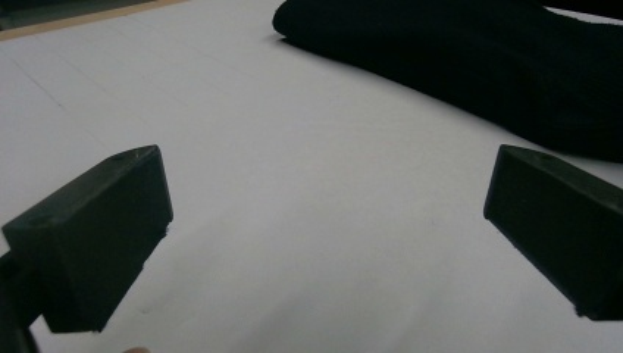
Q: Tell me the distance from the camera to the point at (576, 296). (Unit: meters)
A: 0.062 meters
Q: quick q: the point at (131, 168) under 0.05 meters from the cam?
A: nope
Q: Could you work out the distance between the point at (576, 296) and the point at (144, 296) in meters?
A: 0.135 meters
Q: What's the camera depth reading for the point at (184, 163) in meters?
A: 0.181 meters
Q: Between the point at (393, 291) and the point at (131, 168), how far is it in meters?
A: 0.106 meters
